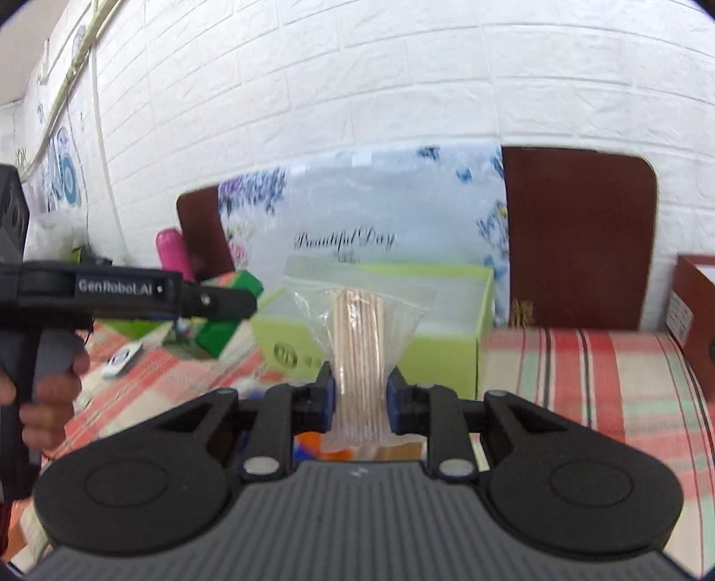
How far into the scene is the point at (80, 258), counting from the camera in cm? -> 95.0
What's the camera's distance to the point at (167, 114) in cm? -> 56.7
Which lies at a shorter distance from the camera: the point at (148, 301) or the point at (529, 393)? -> point at (148, 301)
From the camera's point of view, which is nearer: the point at (607, 360) or the point at (409, 146)? -> point at (607, 360)
What's the camera's distance to the point at (561, 180) in cm? -> 33.2
